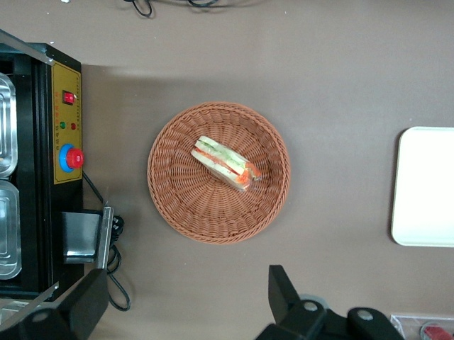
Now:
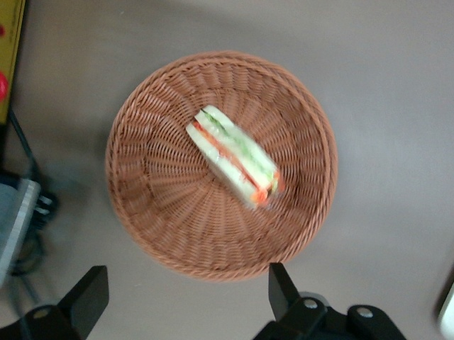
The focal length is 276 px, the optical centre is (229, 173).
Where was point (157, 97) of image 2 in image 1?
[170, 139]
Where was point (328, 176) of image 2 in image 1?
[283, 159]
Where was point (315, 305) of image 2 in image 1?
on the gripper
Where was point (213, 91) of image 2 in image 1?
[202, 127]
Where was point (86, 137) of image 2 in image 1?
[131, 175]
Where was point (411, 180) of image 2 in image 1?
[343, 149]
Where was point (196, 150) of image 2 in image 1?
[201, 165]
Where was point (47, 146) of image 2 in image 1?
[108, 186]
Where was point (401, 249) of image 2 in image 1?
[351, 195]
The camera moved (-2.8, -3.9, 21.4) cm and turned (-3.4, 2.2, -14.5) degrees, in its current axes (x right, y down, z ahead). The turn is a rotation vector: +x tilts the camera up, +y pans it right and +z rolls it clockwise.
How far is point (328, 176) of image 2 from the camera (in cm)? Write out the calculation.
Same point in image 1: (283, 159)
Lens distortion: small
Without the rotation = (283, 159) rotated by (3.4, -2.2, 14.5) degrees = (276, 155)
Shift in x = 276 - 328 = -52 px
Pixels from centre = 276 - 229 = 47 px
Depth = (focal length × move right - pixels from centre × move ahead) / shift = (276 × (-2.8) - 47 × 21.4) / (-52) = (-772.8 - 1005.8) / (-52) = -1778.6 / (-52) = 34.2 cm
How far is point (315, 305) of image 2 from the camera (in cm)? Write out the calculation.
Same point in image 1: it moves with the camera, so can't triangulate
Estimated depth ≈ 10.3 cm
